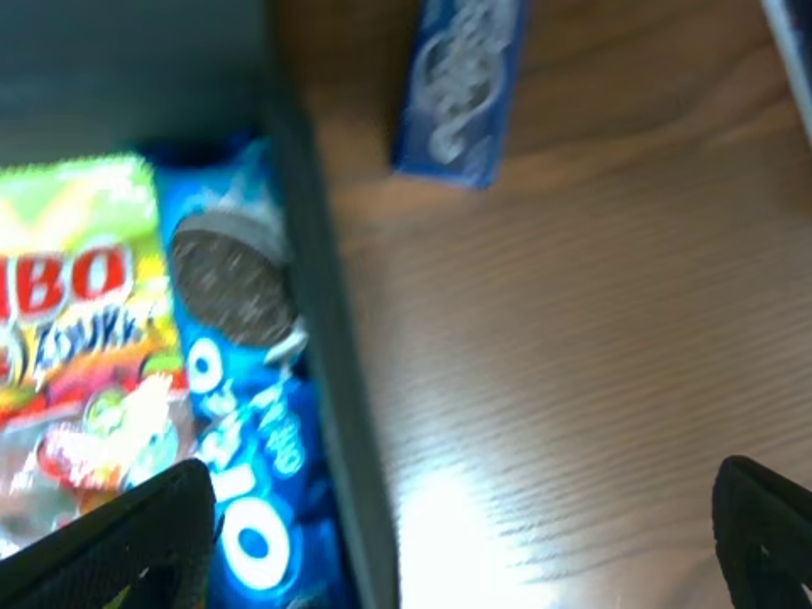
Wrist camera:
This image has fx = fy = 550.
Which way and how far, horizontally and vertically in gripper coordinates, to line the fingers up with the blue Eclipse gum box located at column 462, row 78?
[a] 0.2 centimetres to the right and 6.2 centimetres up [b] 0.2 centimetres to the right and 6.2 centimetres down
a
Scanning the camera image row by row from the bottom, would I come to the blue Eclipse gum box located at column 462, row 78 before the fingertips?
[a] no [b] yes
a
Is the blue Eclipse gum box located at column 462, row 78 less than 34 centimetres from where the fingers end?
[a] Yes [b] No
a
